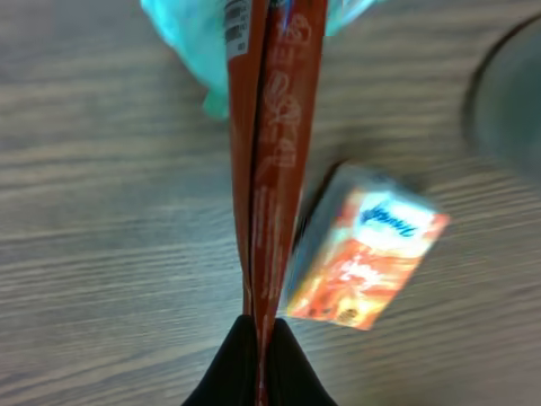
Question: Give me the depth of pixel (451, 359). [meters] Digits only.
Answer: 0.250

Question: For this image, determine the depth of the thin orange-red packet at pixel (273, 147). [meters] Digits only.
Answer: 0.085

Question: Camera-to-pixel (537, 323) range (meters)? Digits only.
Answer: 0.240

